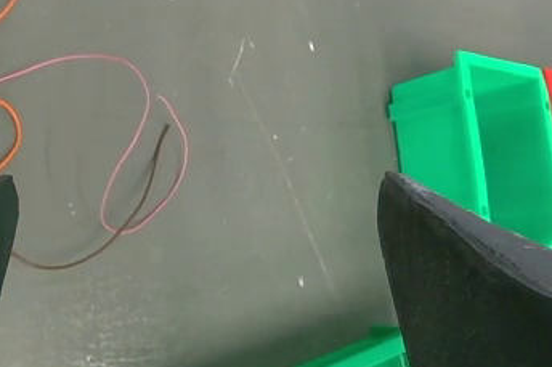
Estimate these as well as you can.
The gap between the jaw tips and the green tray @ [474, 124] is about thirty-nine centimetres.
